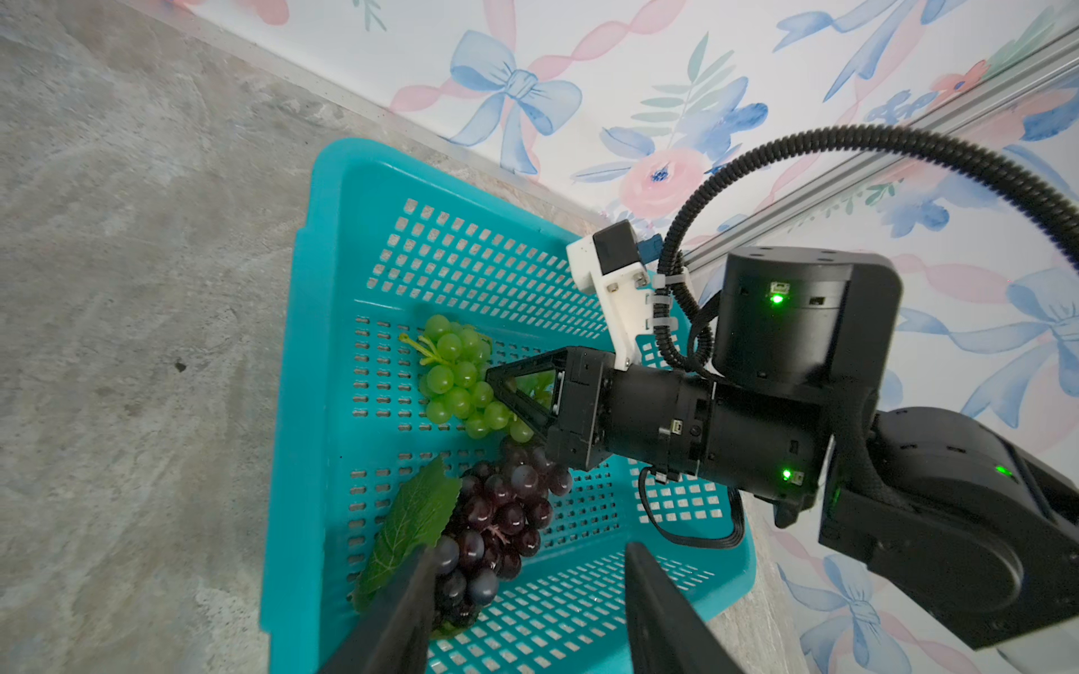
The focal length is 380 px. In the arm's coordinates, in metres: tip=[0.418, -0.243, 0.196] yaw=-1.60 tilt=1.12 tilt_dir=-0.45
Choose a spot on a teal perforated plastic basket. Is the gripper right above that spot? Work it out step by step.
Teal perforated plastic basket: at (413, 246)
Going straight down, the gripper lands at: (336, 561)
Gap right in the image ≈ -0.007 m (measured in the arm's xy plane; from this camera angle, the point appears right of the landing spot)
Gap up in the image ≈ 0.171 m
Image right, in the arm's axes = (cos(yaw), sin(yaw)) = (cos(-1.60), sin(-1.60)) = (-0.029, -1.000)
Image up, in the arm's axes = (-sin(yaw), cos(yaw)) = (1.000, -0.029)
Move = gap right × image right + gap up × image up = -0.007 × (-0.029, -1.000) + 0.171 × (1.000, -0.029) = (0.171, 0.002) m
Target = tip + move = (0.418, -0.243) + (0.171, 0.002) = (0.589, -0.241) m
Distance to move = √(0.171² + 0.002²) = 0.171 m
Lined up (within 0.02 m)? 0.171 ≥ 0.02, so no
